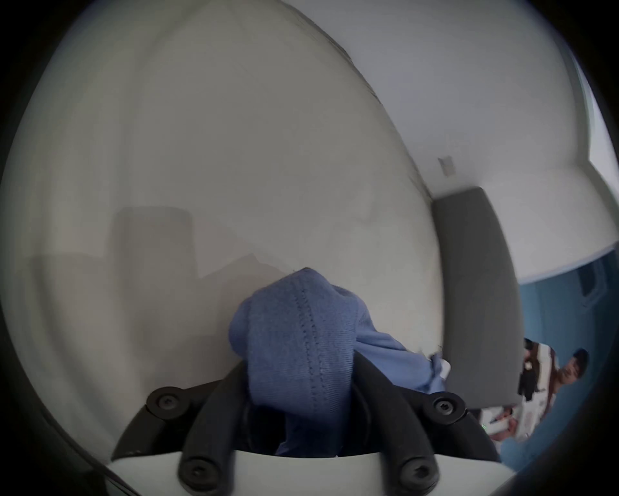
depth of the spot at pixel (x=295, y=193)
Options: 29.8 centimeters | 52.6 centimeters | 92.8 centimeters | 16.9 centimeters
16.9 centimeters

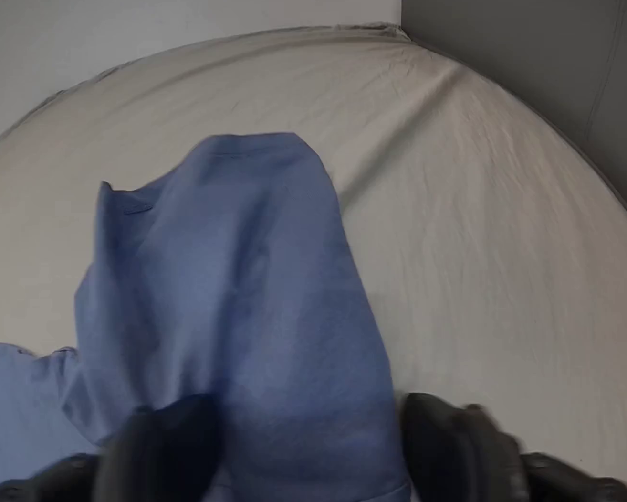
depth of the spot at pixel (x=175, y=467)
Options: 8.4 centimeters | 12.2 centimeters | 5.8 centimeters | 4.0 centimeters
5.8 centimeters

